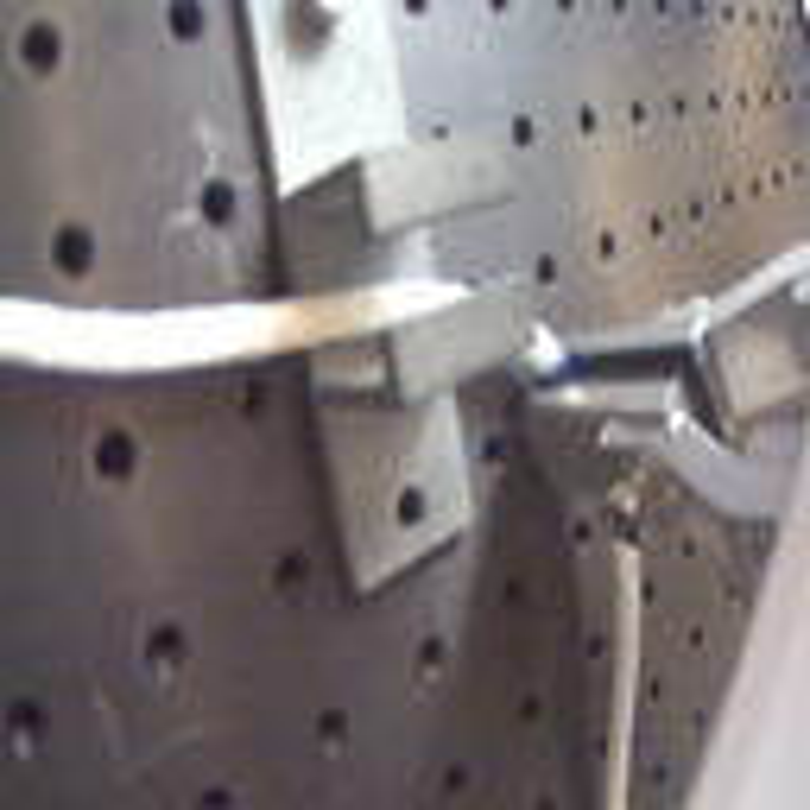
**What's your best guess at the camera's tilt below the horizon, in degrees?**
54°.

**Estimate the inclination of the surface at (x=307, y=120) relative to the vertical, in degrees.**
88°.

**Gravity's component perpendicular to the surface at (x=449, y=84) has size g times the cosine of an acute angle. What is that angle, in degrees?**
0°.

